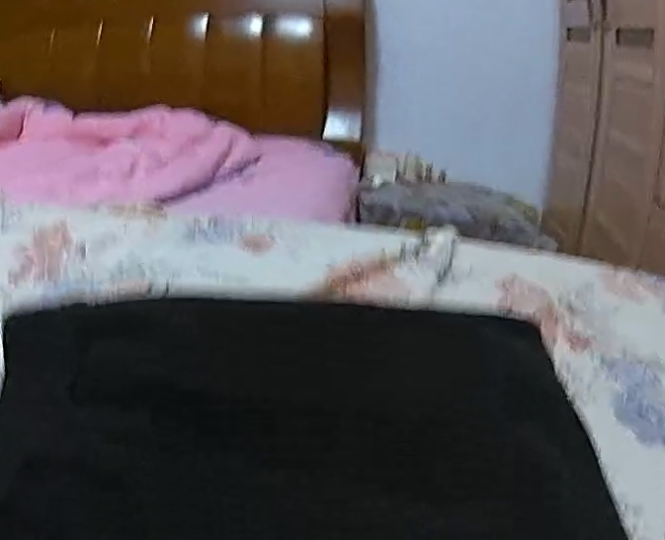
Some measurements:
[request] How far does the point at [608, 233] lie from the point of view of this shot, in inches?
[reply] 54.1 in
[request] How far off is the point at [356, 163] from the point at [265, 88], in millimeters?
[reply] 346 mm
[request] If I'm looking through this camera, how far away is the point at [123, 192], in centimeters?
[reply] 107.0 cm
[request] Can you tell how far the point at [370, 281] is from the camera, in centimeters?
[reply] 54.1 cm
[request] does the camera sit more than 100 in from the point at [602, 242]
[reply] no
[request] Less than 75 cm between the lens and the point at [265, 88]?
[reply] no
